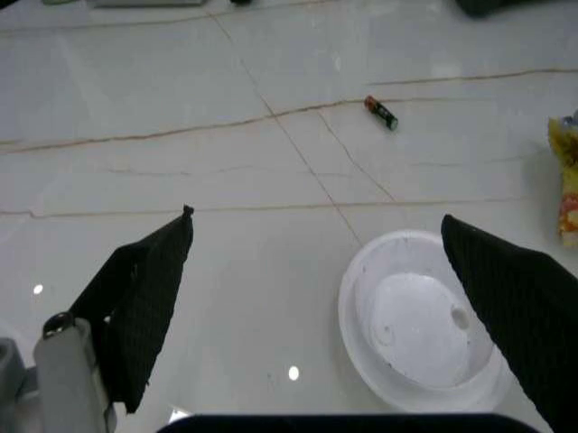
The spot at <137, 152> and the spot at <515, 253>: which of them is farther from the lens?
spot at <137, 152>
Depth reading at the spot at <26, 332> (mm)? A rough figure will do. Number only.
219
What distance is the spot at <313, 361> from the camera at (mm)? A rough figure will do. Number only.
181
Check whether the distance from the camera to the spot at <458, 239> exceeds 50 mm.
yes
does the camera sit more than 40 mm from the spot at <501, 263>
yes
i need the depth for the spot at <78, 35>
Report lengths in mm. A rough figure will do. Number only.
580
